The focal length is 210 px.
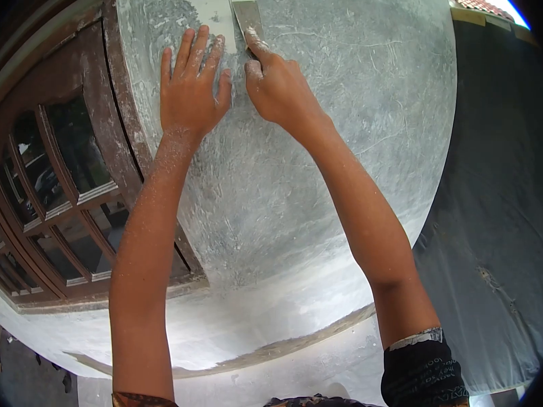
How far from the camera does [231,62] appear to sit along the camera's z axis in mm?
253

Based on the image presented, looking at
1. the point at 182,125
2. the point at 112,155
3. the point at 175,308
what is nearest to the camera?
the point at 182,125

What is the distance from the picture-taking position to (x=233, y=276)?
1.665 feet

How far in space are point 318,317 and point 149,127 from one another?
3.366 feet

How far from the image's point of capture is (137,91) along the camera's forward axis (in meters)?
0.226

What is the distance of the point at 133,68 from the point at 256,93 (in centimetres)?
19.5

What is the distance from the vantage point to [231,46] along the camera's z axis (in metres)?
0.240

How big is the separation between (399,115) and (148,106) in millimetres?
524

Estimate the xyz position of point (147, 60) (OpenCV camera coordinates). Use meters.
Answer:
(-0.172, -0.205, 0.204)

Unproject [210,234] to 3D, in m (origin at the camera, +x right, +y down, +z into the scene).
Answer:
(-0.123, 0.062, 0.410)

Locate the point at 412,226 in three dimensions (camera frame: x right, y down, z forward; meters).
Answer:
(0.587, 0.090, 0.719)

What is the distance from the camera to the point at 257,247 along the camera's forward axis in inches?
18.68

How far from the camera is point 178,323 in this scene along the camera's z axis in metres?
0.558

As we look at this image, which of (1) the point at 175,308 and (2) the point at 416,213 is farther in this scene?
(2) the point at 416,213

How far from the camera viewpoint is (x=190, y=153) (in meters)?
0.256

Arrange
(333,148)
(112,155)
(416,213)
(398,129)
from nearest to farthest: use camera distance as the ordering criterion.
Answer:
(333,148) → (112,155) → (398,129) → (416,213)

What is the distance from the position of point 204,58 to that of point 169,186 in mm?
190

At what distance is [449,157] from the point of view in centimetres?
58.5

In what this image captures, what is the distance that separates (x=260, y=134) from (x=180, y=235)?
275mm

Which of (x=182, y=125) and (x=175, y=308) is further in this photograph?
(x=175, y=308)

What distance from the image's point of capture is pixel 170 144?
0.242m

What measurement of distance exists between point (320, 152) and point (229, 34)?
0.737ft

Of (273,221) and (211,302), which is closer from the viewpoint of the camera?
(273,221)
